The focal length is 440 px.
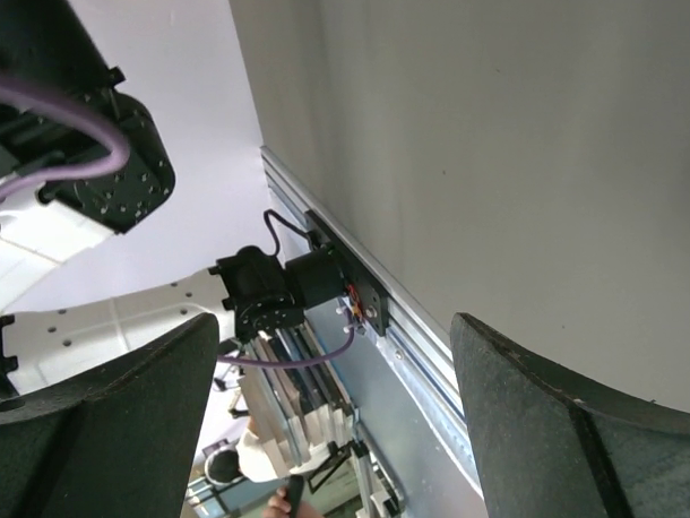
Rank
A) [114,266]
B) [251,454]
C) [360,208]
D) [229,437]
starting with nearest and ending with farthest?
[360,208] < [114,266] < [251,454] < [229,437]

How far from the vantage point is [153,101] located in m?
0.64

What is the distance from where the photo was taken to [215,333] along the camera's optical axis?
14.4 cm

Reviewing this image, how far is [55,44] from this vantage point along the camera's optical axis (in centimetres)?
22.3

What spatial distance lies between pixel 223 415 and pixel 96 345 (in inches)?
140.68

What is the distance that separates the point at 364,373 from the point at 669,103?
549 millimetres

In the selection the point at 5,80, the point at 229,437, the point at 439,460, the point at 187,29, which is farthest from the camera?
the point at 229,437

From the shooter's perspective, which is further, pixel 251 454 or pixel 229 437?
pixel 229 437

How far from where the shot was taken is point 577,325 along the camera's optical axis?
0.729ft

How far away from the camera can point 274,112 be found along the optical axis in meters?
0.59

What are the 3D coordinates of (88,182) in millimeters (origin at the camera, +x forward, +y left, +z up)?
(268, 156, 46)

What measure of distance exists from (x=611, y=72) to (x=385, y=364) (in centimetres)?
42.8

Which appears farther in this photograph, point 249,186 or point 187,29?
point 249,186

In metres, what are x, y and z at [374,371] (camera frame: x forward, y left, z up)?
(0.586, -0.040, -0.149)

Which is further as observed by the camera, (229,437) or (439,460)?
(229,437)

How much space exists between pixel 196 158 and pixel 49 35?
0.50 m

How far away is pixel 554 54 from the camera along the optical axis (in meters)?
0.18

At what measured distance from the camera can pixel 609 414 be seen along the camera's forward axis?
0.07m

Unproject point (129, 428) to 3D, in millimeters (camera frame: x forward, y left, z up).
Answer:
(85, 42, -33)

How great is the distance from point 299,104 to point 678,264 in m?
0.41

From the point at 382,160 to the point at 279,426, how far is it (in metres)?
0.58

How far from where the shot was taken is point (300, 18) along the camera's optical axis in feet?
1.30

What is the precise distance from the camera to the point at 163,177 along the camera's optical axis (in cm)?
29.0
